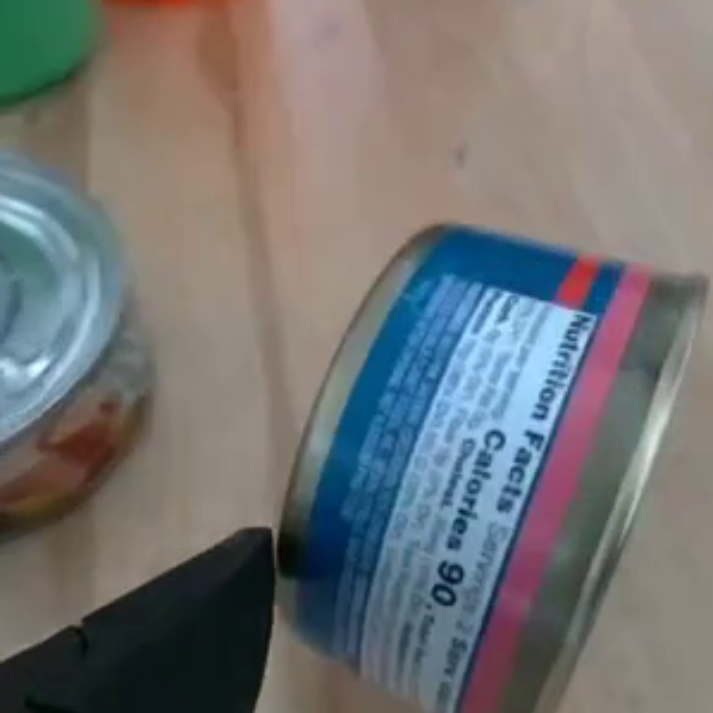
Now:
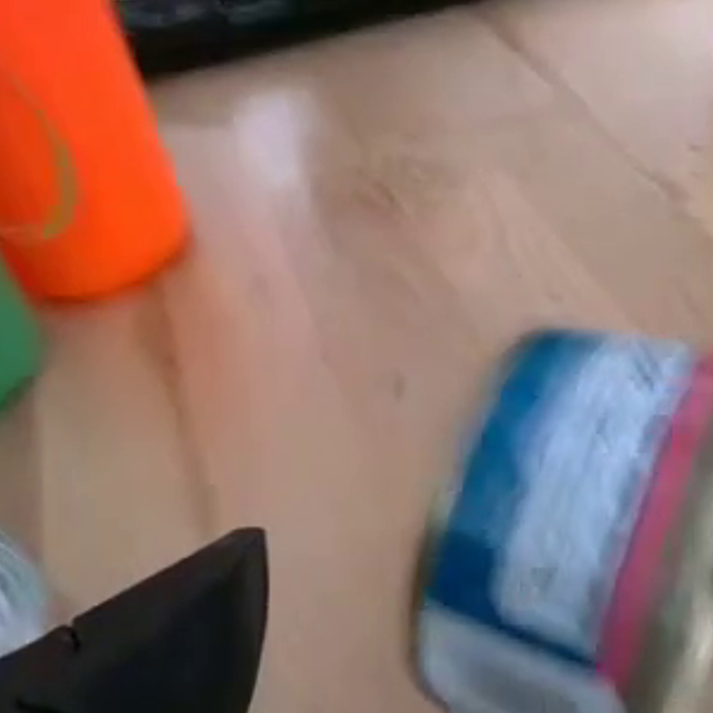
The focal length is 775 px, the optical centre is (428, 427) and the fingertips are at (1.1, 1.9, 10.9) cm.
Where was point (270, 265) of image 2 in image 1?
[346, 12]
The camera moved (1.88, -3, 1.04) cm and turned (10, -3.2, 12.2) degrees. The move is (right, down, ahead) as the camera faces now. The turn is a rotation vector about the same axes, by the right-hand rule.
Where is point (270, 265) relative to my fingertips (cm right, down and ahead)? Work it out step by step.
Match in image 1: (346, 12)
Lens distortion: small
Without the rotation = (346, 12) rotated by (-10, 3.2, -12.2) degrees = (328, 193)
Shift in y = 193 - 265 = -72 px
Pixels from centre = 193 - 427 = -234 px
Depth = (focal length · move down - pixels from centre · move ahead) / shift = (775 · (-3) - (-234) · 1.04) / (-72) = (-2325 - (-243.36)) / (-72) = -2081.64 / (-72) = 28.9 cm
Right of the camera = (x - centre x) · depth / focal length = (270 - 428) · 28.9 / 775 = -5.9 cm
Down from the camera = (y - centre y) · depth / focal length = (265 - 427) · 28.9 / 775 = -6.0 cm
Offset = (right, down, depth) - fingertips = (-5.9, -6.0, 28.9) - (1.1, 1.9, 10.9) = (-7.0, -7.9, 18.0) cm
Is that point where the fingertips would close? no
